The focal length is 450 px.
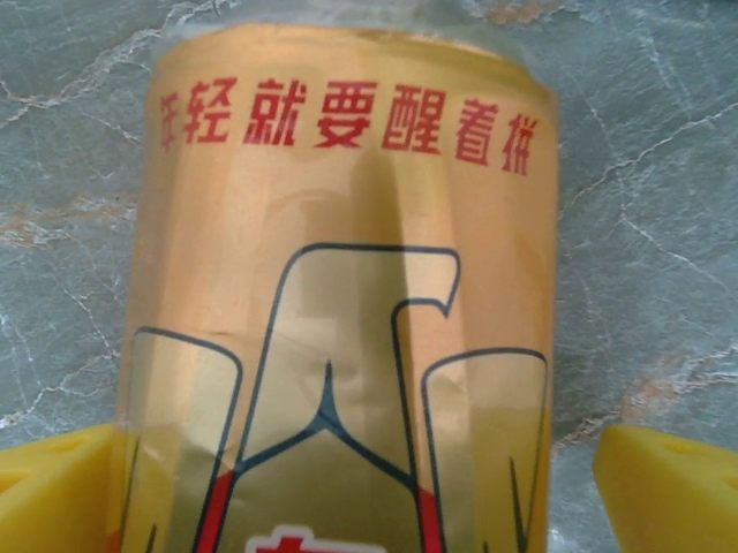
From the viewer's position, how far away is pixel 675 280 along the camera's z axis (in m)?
0.108

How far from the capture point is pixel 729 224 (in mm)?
107

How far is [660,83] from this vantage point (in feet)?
0.350

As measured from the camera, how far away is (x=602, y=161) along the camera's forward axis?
0.108m

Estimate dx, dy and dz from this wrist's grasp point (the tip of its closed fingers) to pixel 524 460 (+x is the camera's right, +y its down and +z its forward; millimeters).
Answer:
(18, -13, -39)

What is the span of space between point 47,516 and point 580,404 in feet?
0.358

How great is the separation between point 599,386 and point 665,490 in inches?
1.47

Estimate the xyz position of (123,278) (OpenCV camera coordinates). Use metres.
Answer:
(-0.061, 0.000, 0.114)

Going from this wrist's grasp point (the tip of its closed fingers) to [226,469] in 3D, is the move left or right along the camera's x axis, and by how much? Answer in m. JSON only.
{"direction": "left", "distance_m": 0.016}

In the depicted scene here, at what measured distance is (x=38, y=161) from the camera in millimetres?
114

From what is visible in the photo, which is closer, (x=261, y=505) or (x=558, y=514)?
(x=261, y=505)

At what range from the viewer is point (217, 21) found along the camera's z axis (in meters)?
0.110

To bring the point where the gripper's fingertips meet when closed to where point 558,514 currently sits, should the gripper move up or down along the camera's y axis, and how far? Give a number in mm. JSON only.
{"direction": "down", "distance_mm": 24}

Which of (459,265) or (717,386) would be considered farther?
(717,386)

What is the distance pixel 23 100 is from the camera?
0.114 m

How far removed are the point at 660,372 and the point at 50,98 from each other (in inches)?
6.53

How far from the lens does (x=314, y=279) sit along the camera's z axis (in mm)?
48

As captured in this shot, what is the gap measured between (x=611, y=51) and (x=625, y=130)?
1.9 centimetres

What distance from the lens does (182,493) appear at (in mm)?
51

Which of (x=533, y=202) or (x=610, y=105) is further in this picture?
(x=610, y=105)

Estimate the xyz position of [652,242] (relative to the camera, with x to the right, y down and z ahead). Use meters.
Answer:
(0.069, -0.008, 0.108)

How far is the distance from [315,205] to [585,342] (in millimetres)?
89

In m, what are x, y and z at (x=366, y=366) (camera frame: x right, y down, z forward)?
(0.000, 0.009, 0.048)

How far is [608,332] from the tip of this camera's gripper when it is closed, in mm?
64

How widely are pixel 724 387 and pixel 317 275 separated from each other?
0.114 metres
